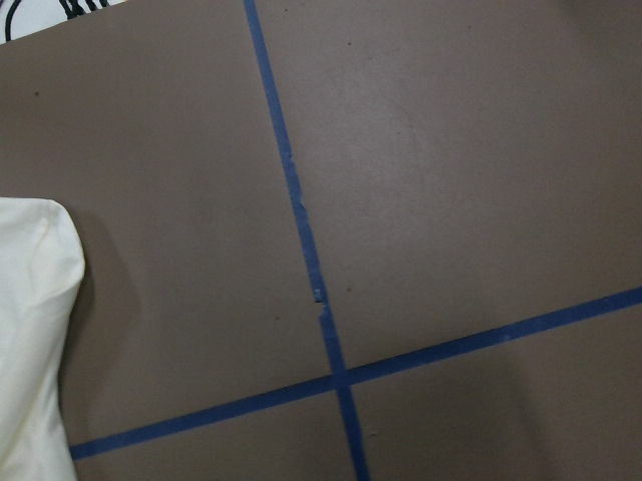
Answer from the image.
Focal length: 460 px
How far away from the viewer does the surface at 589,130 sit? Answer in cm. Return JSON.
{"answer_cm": 34.2}
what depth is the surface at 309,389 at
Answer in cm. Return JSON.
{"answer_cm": 31.3}
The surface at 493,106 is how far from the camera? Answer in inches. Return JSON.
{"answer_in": 14.2}
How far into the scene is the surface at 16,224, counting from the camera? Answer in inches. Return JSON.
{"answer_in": 15.4}
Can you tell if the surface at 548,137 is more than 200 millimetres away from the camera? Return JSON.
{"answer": true}
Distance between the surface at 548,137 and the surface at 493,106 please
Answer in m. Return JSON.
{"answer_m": 0.047}
